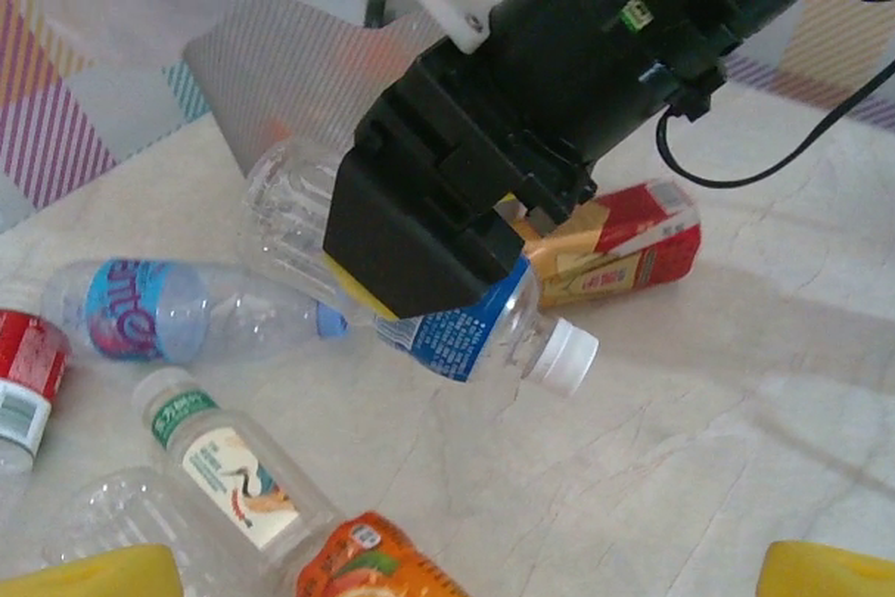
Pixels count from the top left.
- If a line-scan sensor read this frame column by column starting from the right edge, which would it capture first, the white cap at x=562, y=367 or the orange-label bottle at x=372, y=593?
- The white cap.
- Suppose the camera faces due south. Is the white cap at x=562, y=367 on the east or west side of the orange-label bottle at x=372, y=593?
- West.
